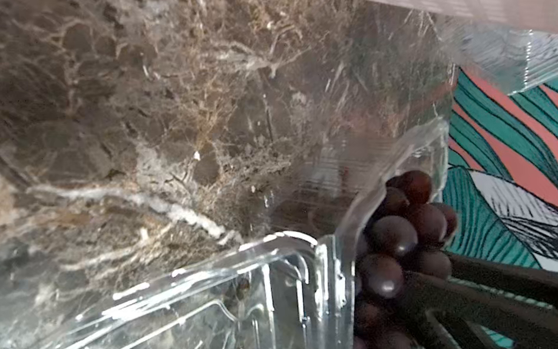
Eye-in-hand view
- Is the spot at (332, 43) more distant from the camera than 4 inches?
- Yes.
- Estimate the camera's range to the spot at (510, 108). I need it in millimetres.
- 642 millimetres.
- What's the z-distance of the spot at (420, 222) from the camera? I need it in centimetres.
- 20 centimetres.
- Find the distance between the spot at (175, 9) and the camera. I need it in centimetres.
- 13 centimetres.
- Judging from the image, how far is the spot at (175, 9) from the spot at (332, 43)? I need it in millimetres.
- 132 millimetres.
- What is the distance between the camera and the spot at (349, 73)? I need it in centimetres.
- 27 centimetres.
